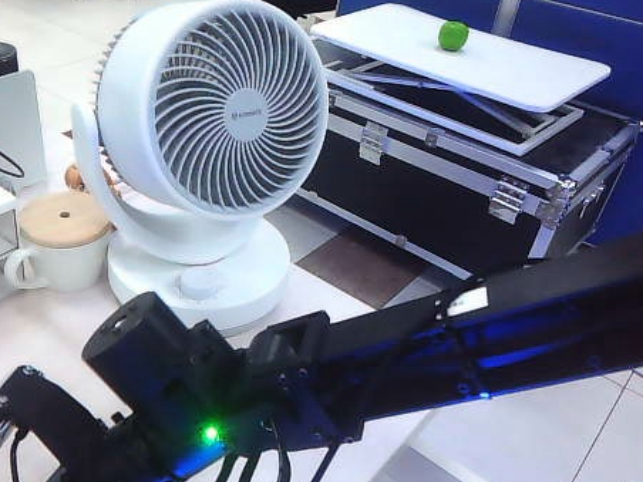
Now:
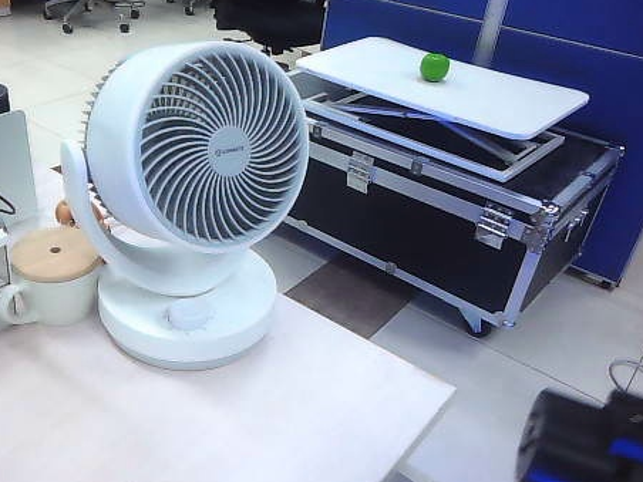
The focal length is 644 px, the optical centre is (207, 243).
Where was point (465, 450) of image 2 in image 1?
[471, 424]
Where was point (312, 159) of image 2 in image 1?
[327, 128]
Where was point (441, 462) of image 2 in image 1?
[446, 436]
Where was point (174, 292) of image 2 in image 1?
[185, 260]
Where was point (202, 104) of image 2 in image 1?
[219, 65]
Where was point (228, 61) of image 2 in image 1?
[247, 20]
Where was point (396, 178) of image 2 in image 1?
[410, 150]
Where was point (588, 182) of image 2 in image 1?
[605, 157]
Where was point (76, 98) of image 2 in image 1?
[86, 63]
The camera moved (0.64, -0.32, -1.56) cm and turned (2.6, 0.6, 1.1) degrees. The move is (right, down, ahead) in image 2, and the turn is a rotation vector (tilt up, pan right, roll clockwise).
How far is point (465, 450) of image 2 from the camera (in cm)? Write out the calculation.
Same point in image 1: (471, 424)
Lens distortion: small
Corrected for the turn = (471, 424) rotated by (-2.6, -0.6, -1.1) degrees = (470, 450)
Parallax in x = 470 − 465 = 5 px, too small to triangulate
Estimated depth ≈ 153.4 cm
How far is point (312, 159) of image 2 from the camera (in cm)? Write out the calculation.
Same point in image 1: (327, 128)
Lens distortion: small
Corrected for the turn = (327, 128) rotated by (-2.6, -0.6, -1.1) degrees = (317, 156)
Parallax in x = 317 − 312 = 5 px, too small to triangulate
Estimated depth ≈ 202.8 cm
